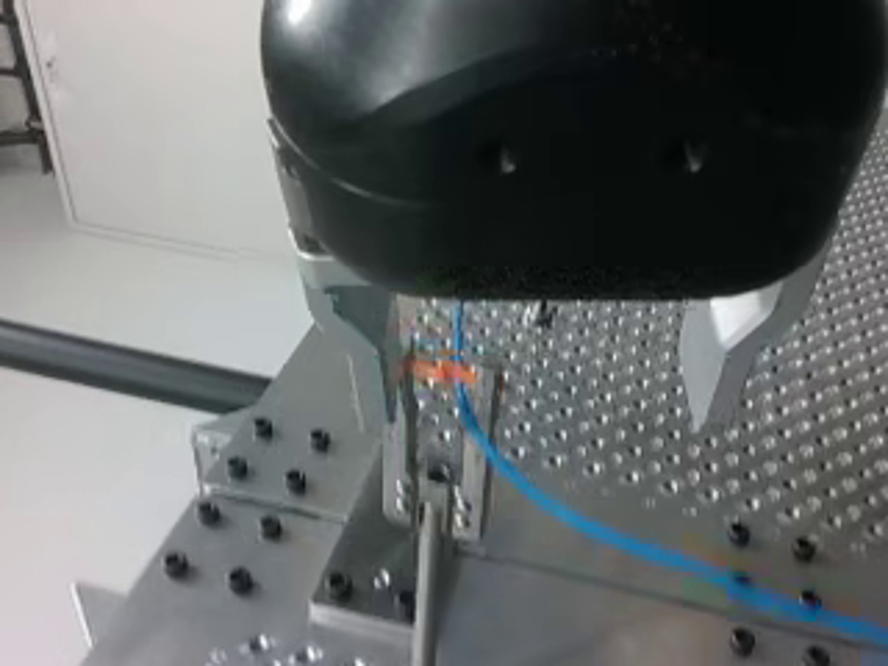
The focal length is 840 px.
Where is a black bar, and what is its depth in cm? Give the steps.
Position in the image: (65, 362)
Edge pixels: (66, 381), (77, 335)
Apparent size = sqrt((77 - 66)^2 + (381 - 335)^2) = 47 px
Real size: about 2.9 cm
Depth = focal length * real size / apparent size = 840 * 2.9 / 47 = 51.8 cm
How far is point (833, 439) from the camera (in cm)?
47.0
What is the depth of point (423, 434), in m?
0.445
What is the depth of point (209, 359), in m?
1.604
